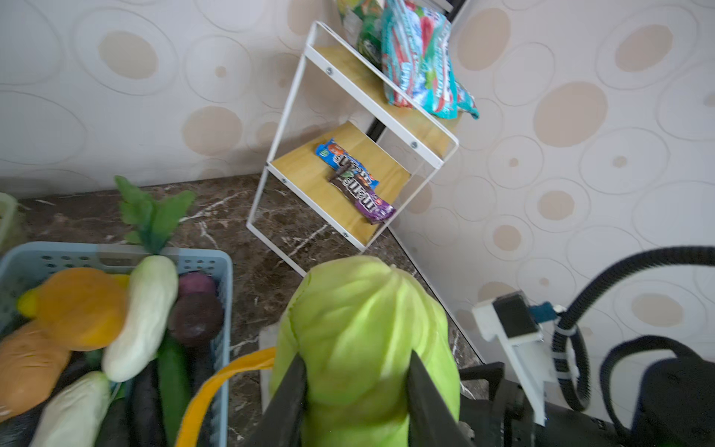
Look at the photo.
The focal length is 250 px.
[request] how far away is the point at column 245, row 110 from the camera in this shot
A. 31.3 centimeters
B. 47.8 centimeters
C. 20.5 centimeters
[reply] B
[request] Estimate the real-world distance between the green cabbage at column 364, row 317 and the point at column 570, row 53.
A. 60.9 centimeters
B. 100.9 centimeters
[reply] A
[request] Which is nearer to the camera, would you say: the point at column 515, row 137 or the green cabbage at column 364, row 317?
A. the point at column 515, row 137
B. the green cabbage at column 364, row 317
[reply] B
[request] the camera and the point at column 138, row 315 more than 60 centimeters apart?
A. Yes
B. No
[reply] B
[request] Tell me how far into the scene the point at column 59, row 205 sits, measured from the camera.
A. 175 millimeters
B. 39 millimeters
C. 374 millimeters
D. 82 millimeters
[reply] C
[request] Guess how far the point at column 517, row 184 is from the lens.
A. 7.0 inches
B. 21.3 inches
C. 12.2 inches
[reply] B
